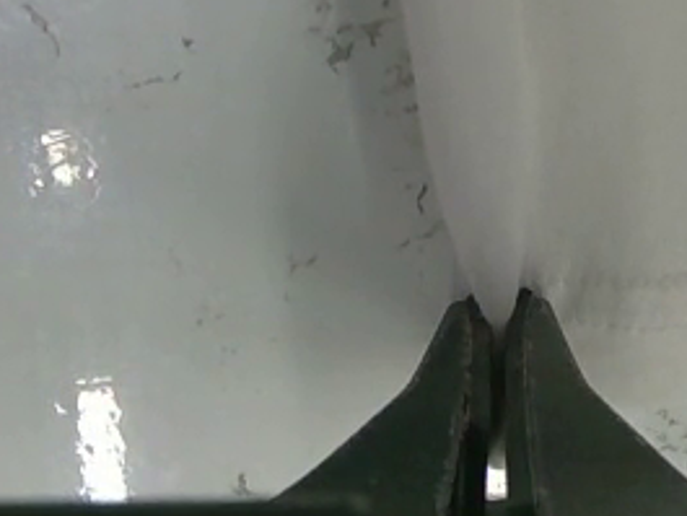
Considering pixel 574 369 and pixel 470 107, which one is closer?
pixel 574 369

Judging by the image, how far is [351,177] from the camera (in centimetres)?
13.9

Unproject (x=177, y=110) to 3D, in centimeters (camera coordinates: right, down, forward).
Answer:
(-2.1, -1.9, 13.3)

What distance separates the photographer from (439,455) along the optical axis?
91 millimetres

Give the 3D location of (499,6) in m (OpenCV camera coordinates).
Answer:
(0.020, -0.032, 0.126)

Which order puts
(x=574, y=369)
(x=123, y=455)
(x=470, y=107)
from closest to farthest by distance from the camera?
(x=574, y=369)
(x=470, y=107)
(x=123, y=455)

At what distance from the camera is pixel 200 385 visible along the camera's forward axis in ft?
0.51

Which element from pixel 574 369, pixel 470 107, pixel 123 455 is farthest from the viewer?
pixel 123 455

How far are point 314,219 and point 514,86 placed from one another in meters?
0.03

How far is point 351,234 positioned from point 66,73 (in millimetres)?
42

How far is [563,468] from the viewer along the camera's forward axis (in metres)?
0.09

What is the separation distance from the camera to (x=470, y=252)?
5.72 inches

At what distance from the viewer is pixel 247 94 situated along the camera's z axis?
13.3 cm

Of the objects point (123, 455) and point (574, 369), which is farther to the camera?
point (123, 455)

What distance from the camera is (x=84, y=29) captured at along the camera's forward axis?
0.13 metres

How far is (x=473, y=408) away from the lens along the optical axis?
10.3 centimetres

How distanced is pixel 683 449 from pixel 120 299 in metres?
0.09

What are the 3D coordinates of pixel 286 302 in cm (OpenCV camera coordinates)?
(-0.8, 0.6, 14.9)

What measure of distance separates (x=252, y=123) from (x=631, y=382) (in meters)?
0.07

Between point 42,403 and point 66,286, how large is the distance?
0.066 feet

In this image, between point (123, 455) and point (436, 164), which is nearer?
point (436, 164)

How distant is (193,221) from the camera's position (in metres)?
0.14

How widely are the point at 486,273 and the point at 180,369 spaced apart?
4.6 cm
